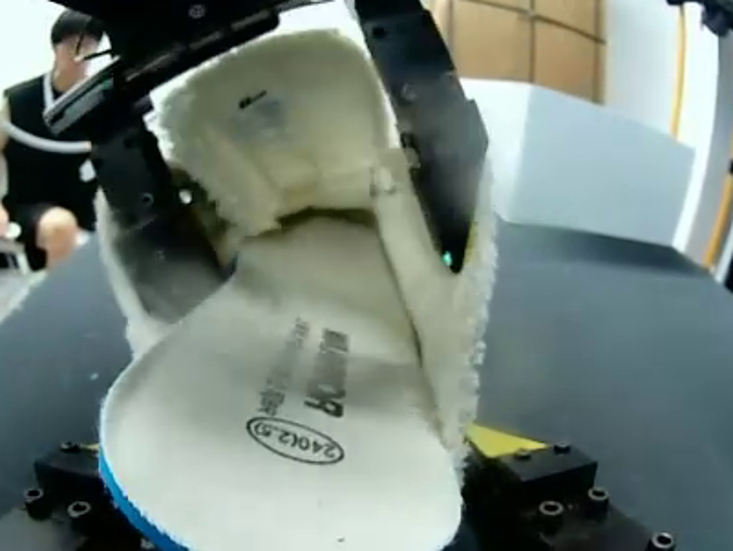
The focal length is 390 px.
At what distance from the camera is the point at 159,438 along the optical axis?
60 mm

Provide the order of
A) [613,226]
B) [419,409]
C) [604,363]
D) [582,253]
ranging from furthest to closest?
[613,226], [582,253], [604,363], [419,409]

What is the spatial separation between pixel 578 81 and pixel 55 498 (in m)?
1.801

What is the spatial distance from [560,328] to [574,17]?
5.488ft

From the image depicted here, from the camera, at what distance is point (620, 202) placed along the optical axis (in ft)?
1.239

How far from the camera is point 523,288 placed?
0.828 ft

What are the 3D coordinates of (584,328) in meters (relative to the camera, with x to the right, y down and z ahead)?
(0.137, 0.031, 0.214)

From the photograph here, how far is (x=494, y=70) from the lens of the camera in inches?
50.16

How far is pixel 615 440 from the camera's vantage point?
0.135m

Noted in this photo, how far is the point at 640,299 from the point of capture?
10.18 inches

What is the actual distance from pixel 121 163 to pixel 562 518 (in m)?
0.150

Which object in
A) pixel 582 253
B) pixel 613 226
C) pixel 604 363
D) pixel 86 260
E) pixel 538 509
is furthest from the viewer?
pixel 613 226

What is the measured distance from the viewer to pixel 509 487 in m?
0.071

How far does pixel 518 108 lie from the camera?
343 mm

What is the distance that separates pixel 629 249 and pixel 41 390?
511 millimetres

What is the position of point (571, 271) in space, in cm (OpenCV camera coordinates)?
(16.9, -0.4, 28.7)

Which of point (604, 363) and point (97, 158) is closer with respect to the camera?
point (97, 158)

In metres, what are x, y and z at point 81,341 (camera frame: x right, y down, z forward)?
(-0.143, 0.033, 0.155)

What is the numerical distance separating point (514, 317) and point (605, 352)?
0.062 meters

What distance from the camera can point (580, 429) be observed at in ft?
0.464

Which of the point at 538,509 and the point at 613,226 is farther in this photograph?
the point at 613,226

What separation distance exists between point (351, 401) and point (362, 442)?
1.2 cm

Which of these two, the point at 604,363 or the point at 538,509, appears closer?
the point at 538,509
